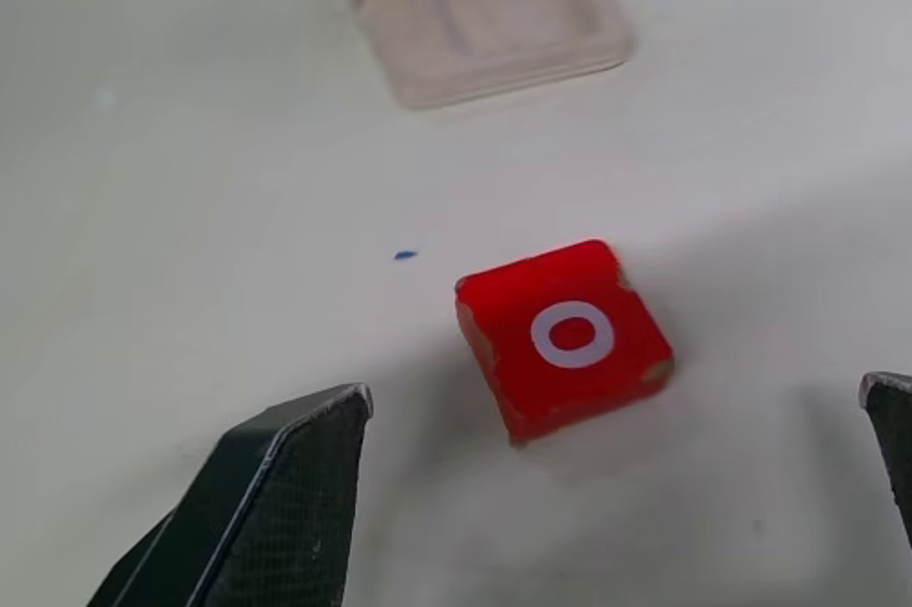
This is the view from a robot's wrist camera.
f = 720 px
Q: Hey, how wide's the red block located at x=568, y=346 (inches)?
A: 1.2 inches
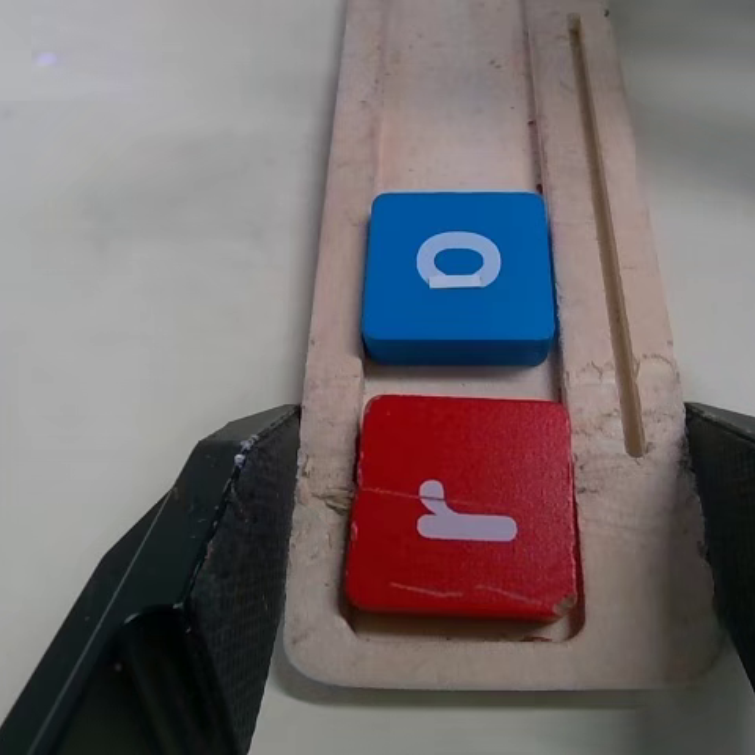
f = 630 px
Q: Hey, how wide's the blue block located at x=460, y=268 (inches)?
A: 1.2 inches
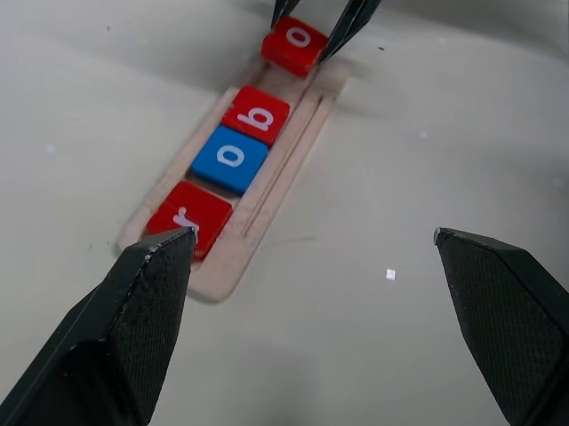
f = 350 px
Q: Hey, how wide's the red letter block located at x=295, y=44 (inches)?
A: 1.2 inches
